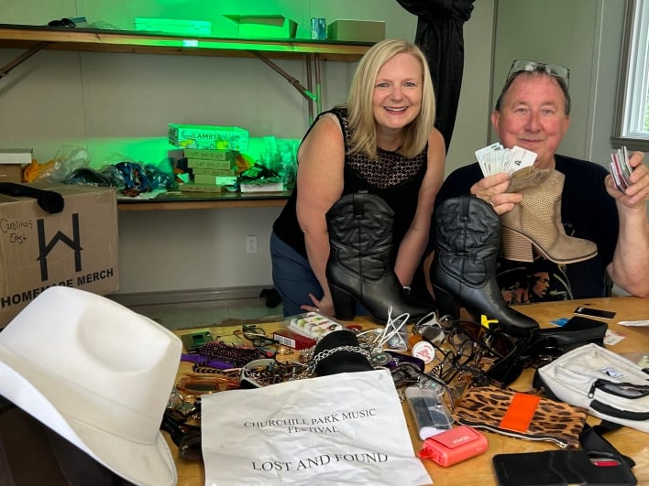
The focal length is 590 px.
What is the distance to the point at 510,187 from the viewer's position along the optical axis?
63.5 inches

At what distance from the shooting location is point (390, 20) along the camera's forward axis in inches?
154

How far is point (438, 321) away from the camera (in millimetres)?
1451

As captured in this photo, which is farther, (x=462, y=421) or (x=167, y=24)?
(x=167, y=24)

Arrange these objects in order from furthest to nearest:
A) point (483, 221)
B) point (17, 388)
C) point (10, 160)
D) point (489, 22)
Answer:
point (489, 22) → point (10, 160) → point (483, 221) → point (17, 388)

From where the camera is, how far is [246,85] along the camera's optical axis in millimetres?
3768

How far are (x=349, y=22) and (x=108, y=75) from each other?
1.49 m

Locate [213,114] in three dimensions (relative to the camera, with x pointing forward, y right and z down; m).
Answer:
(3.76, -0.71, -0.82)

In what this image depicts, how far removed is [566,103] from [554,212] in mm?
355

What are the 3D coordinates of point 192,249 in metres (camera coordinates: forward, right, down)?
(3.92, -0.88, 0.04)

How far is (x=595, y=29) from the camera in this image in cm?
295

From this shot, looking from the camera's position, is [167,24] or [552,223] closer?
[552,223]

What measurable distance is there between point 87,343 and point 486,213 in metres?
0.96

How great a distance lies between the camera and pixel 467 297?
1448 mm

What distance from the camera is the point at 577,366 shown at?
3.70 feet

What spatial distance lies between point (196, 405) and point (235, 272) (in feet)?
9.82

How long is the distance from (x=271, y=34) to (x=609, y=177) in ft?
7.15

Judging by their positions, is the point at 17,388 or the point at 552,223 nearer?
the point at 17,388

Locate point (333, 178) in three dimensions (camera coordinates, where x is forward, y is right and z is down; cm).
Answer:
(172, 3, -19)

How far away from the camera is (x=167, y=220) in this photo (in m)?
3.84

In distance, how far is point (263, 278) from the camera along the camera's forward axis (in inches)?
160

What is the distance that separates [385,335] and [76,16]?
10.2ft

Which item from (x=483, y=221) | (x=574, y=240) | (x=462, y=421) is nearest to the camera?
(x=462, y=421)
